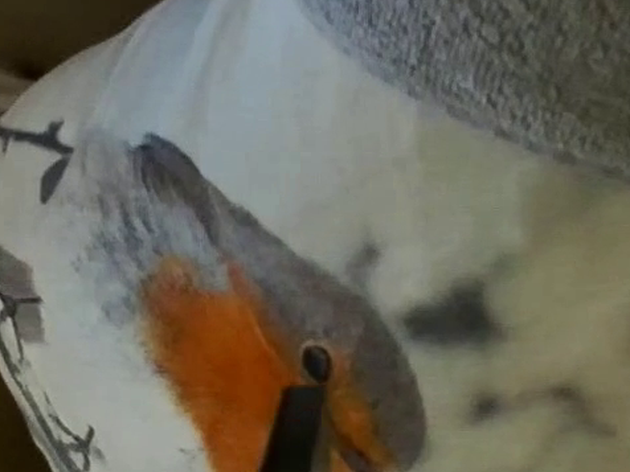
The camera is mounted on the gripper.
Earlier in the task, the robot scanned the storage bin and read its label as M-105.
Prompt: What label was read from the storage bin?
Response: M-105

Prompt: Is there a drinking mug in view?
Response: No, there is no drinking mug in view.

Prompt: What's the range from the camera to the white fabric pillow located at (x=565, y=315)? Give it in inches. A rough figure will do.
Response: 8

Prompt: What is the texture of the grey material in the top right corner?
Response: Rough and nubbly

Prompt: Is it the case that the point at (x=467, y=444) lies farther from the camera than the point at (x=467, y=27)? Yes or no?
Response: yes

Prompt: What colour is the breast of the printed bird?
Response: The printed bird's breast is orange.

